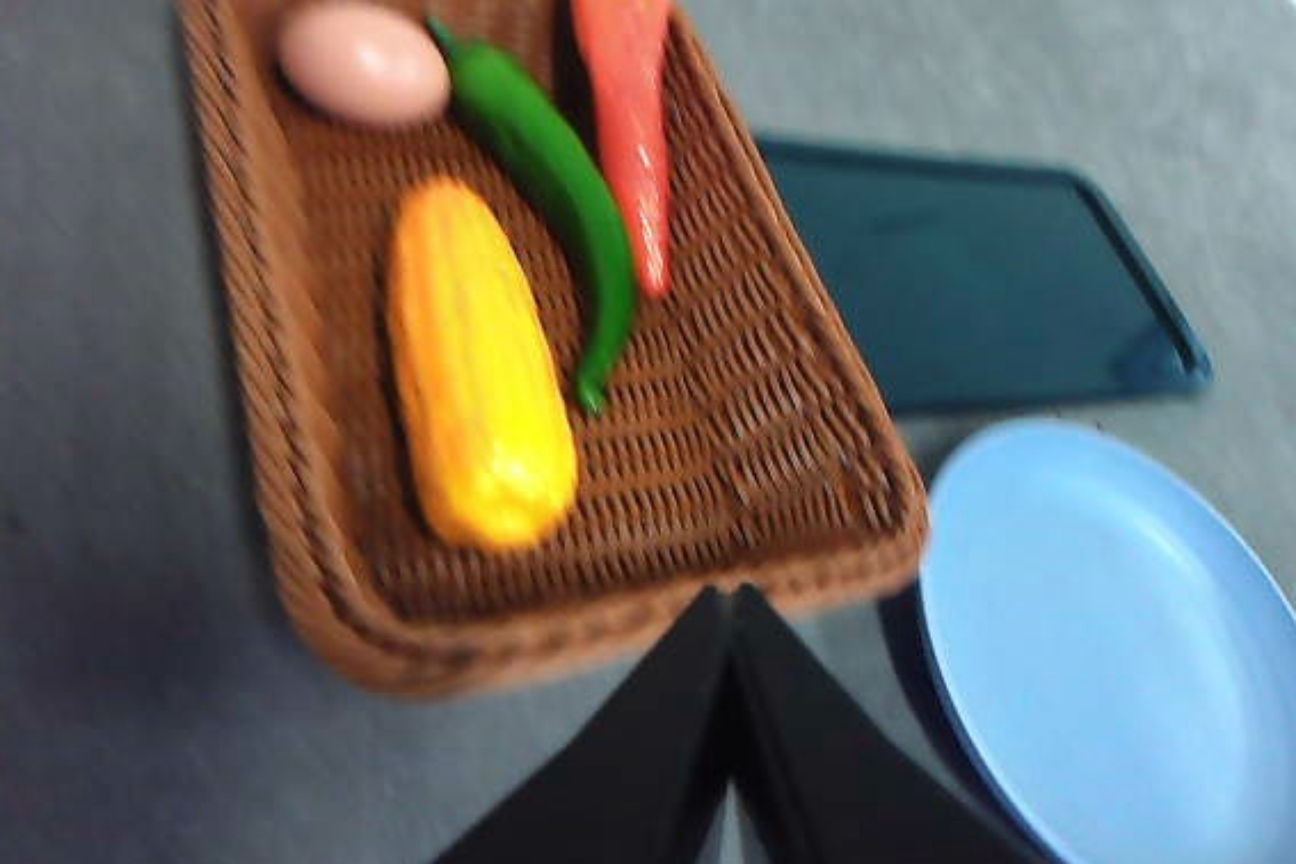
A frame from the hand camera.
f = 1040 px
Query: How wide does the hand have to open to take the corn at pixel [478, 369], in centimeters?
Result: 4.6 centimeters
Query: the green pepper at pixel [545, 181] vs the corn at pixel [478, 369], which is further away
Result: The green pepper
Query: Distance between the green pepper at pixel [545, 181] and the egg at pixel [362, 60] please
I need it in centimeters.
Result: 7.9 centimeters
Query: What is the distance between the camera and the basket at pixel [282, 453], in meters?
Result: 0.266 meters
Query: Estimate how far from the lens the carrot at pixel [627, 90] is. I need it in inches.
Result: 16.7 inches
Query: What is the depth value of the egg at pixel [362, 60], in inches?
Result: 15.3 inches
